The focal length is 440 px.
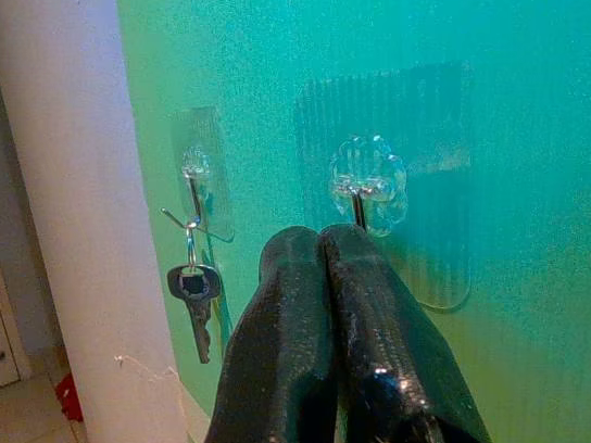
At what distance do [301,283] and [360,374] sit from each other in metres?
0.017

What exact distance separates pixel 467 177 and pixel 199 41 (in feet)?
0.400

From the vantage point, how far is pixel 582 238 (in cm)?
8.1

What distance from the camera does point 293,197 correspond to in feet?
0.473

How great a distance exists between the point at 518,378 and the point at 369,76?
3.06 inches

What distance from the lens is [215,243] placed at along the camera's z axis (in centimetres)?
19.8

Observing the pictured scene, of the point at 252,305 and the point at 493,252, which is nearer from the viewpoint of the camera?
the point at 252,305

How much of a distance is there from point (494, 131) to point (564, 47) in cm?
1.8

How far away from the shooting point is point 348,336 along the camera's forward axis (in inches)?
2.63

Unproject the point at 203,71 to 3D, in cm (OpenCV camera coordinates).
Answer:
(-3.6, -6.0, 17.3)

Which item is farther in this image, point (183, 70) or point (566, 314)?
point (183, 70)

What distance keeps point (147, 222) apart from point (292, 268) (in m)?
0.217

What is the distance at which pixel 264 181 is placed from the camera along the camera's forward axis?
0.156 metres

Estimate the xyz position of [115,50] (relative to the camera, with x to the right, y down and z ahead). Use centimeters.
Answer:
(-10.4, -9.9, 25.2)

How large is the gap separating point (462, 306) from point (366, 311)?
1.78 inches

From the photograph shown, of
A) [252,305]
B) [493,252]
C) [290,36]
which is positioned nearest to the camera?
[252,305]

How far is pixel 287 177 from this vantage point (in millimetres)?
145

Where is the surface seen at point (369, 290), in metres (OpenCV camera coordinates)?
(0.013, 0.012, 0.075)

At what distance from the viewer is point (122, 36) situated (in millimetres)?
237

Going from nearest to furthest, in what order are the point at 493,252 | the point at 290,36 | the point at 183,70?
the point at 493,252, the point at 290,36, the point at 183,70

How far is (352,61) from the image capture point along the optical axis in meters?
0.112

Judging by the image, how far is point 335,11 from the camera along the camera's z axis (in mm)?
113

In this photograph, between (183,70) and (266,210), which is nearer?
(266,210)
